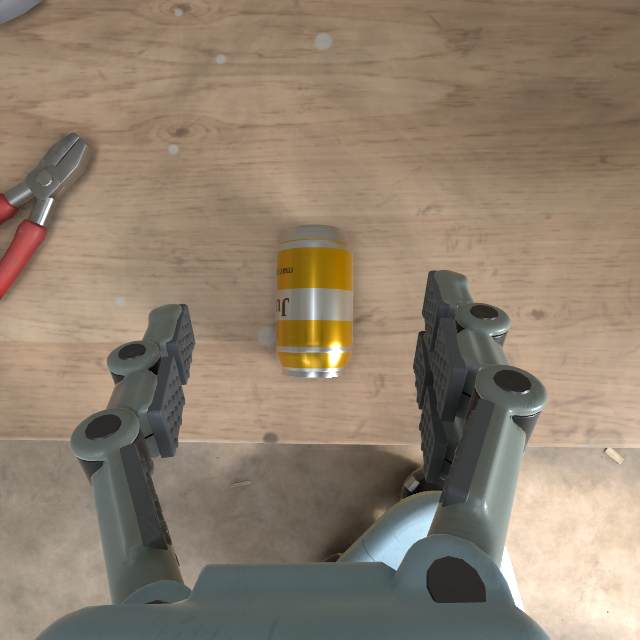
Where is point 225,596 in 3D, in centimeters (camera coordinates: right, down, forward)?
(-1.3, 3.8, 5.3)

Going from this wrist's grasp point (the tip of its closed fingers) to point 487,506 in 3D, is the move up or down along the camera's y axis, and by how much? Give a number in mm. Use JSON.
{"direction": "down", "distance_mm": 27}

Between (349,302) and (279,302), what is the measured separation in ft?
0.150

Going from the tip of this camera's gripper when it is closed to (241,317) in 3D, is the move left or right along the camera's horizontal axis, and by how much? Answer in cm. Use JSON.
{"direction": "left", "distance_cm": 5.4}

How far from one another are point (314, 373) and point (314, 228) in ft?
0.301

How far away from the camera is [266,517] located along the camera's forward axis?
3.814 ft

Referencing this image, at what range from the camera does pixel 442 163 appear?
294mm

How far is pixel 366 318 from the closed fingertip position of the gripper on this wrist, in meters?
0.152

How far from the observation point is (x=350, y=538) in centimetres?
115.6

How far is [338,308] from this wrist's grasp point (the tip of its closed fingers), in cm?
10.3

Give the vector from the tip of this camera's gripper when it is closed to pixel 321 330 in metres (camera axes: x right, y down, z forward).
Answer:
(0.006, 0.003, 0.096)

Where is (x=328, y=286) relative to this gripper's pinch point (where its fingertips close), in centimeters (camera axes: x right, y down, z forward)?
(1.0, -2.5, 9.7)

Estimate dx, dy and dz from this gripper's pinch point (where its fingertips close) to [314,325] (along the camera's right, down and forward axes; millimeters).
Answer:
(2, -1, 95)

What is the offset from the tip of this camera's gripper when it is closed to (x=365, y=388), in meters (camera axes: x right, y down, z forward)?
(0.039, 0.047, 0.146)

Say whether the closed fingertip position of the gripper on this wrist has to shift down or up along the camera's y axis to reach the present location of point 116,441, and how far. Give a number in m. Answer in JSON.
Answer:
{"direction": "down", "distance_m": 0.024}

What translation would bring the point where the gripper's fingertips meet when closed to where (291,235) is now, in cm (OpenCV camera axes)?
(-1.3, -5.8, 10.4)

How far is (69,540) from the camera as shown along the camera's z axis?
1173 mm

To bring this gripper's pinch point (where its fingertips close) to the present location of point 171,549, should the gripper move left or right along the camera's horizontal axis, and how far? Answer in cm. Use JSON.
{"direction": "left", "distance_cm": 2.4}

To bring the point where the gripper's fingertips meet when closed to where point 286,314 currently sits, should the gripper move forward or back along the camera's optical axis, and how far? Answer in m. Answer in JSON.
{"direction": "forward", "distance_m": 0.102}

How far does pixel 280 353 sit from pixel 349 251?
0.081 metres
